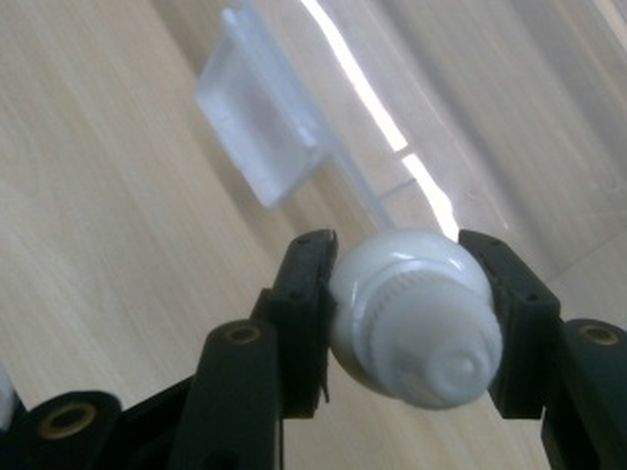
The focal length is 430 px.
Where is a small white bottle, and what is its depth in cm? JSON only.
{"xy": [416, 337], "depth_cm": 6.8}
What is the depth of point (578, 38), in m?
0.270
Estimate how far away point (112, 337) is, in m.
0.245
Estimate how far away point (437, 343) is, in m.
0.066
